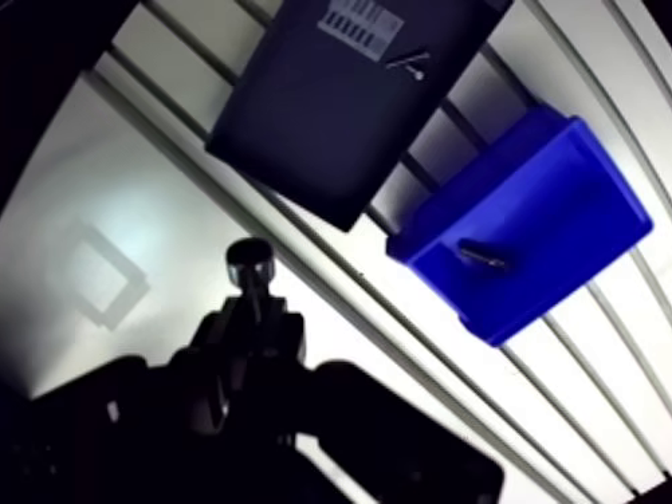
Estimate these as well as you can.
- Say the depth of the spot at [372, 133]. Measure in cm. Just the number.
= 36.9
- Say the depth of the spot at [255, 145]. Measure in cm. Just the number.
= 38.1
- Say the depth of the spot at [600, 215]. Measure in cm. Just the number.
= 35.4
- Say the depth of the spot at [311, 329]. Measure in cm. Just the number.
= 44.6
